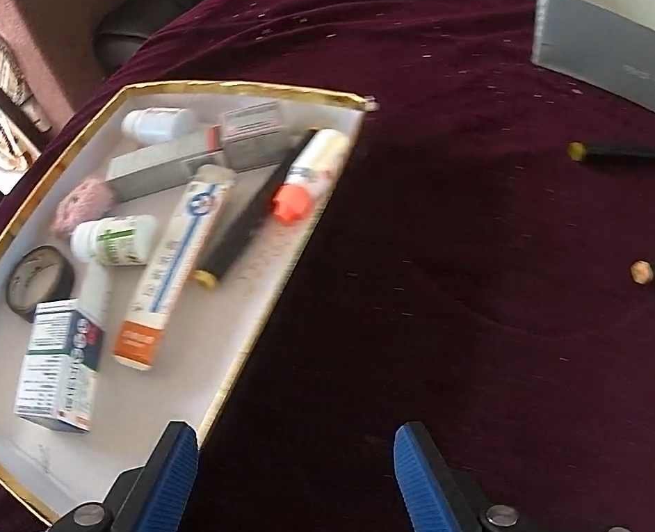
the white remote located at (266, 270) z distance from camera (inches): No white remote in view
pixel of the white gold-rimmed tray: (239, 355)
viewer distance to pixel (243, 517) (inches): 7.4
